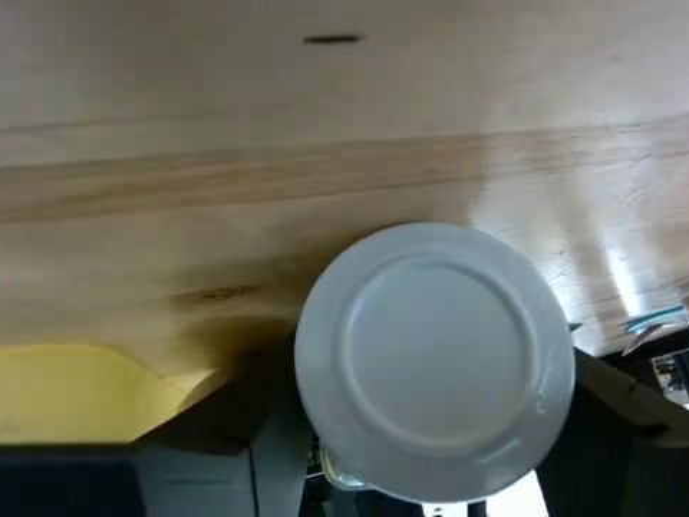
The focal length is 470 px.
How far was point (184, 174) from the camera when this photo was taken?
5.7cm

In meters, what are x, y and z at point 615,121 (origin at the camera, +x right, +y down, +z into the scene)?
(0.039, -0.020, 0.065)

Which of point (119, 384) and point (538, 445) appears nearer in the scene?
point (538, 445)

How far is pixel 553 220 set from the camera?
96 mm

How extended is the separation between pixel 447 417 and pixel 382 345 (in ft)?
0.047

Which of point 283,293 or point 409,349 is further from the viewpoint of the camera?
point 283,293

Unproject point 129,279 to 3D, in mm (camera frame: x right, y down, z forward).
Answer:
(-36, 3, 79)

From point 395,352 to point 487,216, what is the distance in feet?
0.107

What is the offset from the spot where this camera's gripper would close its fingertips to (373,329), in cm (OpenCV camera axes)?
(-1.1, -0.9, -3.6)

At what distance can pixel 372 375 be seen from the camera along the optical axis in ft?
0.233

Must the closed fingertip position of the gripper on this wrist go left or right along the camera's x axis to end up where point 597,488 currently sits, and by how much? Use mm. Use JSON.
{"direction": "right", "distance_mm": 20}

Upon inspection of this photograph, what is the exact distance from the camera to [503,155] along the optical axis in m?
0.068

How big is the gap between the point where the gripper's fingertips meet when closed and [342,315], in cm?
4.1

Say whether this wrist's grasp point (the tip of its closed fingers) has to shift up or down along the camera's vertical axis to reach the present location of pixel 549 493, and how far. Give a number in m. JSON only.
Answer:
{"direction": "down", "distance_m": 0.021}

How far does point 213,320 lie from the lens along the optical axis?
4.20 inches

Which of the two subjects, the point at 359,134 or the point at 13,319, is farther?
the point at 13,319

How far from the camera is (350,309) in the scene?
73 millimetres

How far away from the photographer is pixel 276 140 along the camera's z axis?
55 mm

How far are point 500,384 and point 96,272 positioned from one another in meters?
0.065

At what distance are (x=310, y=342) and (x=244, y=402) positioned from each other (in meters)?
0.013

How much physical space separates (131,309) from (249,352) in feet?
0.177

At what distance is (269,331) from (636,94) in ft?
0.315

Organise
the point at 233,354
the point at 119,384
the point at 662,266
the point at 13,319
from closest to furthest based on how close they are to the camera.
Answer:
1. the point at 13,319
2. the point at 119,384
3. the point at 233,354
4. the point at 662,266

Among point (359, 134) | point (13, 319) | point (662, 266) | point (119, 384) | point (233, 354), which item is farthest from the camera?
point (662, 266)

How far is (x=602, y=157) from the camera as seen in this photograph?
74 millimetres

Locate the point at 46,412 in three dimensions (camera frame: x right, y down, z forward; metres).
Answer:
(-0.061, 0.031, 0.097)

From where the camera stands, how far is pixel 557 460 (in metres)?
0.075
